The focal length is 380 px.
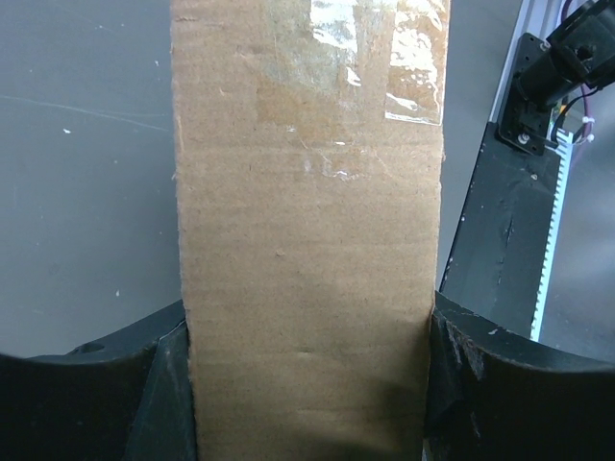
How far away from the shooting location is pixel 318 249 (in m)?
0.087

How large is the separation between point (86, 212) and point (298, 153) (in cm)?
31.6

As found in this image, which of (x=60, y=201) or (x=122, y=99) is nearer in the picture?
(x=60, y=201)

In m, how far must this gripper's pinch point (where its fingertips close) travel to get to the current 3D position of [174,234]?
0.236

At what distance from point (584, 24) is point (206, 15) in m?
0.471

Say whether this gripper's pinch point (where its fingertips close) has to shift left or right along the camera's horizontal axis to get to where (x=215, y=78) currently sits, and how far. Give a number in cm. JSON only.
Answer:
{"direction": "left", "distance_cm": 2.2}

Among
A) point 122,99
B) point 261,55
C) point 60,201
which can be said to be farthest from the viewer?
point 122,99

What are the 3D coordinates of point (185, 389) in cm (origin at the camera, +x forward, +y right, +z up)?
(8.9, -3.0, -3.8)

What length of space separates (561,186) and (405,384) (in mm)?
508

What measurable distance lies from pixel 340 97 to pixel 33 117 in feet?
1.228

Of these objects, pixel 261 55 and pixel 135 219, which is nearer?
pixel 261 55

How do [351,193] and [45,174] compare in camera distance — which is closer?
[351,193]

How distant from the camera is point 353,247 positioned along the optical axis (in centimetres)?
8.8

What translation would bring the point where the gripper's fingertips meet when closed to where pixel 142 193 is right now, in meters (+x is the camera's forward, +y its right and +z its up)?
(0.200, -0.159, 0.054)

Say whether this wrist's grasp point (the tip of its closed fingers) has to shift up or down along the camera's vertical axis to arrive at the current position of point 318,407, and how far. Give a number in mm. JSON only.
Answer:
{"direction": "down", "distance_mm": 24}

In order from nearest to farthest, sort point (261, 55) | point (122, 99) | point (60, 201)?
1. point (261, 55)
2. point (60, 201)
3. point (122, 99)

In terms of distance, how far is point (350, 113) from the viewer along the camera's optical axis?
8.5cm

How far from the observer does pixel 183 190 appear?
0.084 meters

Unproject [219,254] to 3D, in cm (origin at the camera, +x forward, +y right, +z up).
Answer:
(8.6, -2.1, -0.5)

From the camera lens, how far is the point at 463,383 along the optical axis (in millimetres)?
76

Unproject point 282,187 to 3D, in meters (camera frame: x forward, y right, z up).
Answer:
(0.085, -0.007, 0.010)

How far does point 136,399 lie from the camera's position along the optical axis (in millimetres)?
65

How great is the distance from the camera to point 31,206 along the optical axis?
1.054 feet

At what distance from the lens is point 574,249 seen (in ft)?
1.532

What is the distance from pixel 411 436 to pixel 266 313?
50mm

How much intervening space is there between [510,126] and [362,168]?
0.483 metres

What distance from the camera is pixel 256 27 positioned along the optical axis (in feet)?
0.270
